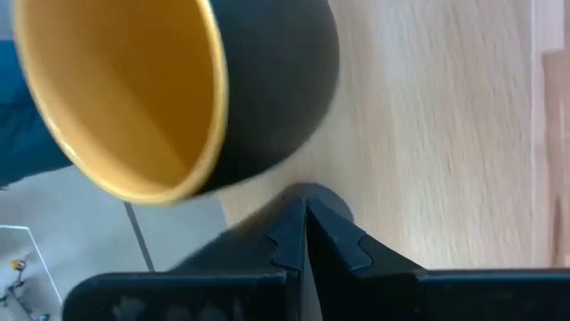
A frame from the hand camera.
The picture puts the spot at pixel x=87, y=118 at a depth of 11.0 centimetres.
The picture puts the spot at pixel x=127, y=135 at a depth of 11.6 centimetres.
The picture puts the spot at pixel x=141, y=163 at a depth of 11.0 centimetres.
The picture puts the spot at pixel x=382, y=195 at a depth of 17.2 centimetres.
The picture puts the spot at pixel x=158, y=251 at a depth of 211.9 centimetres.
The picture puts the spot at pixel x=368, y=181 at a depth of 17.3 centimetres.
